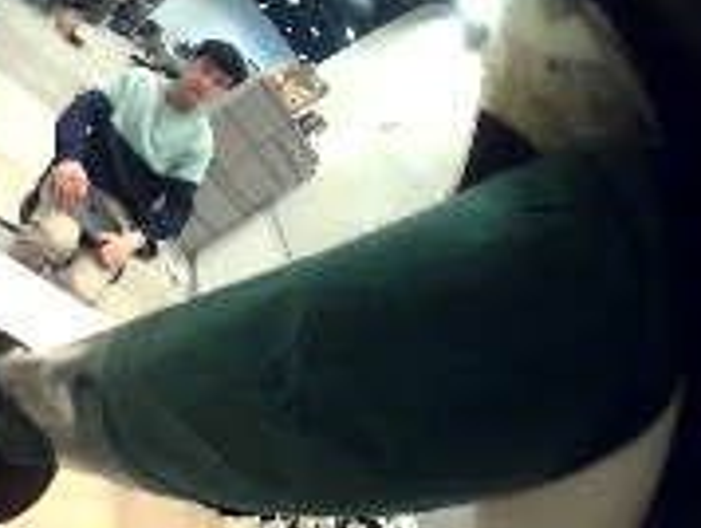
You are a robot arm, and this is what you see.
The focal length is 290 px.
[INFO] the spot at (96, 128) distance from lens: 72.3cm
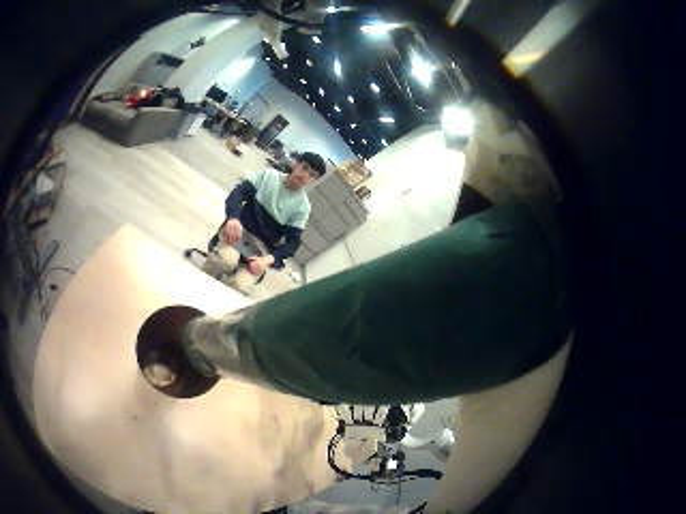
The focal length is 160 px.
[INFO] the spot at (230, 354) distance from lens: 8.0cm
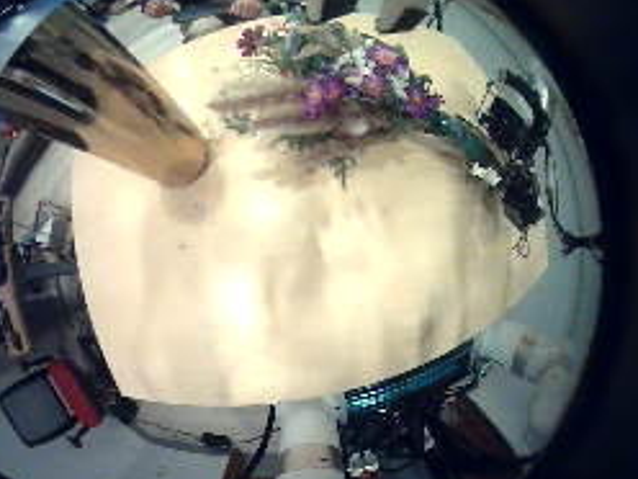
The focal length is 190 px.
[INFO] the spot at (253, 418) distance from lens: 87.6cm
